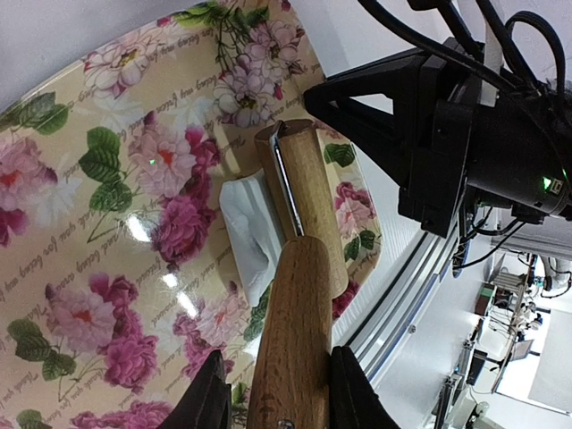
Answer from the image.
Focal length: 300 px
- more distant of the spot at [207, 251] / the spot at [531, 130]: spot at [207, 251]
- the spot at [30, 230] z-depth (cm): 9.0
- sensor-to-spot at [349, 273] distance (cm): 22.0
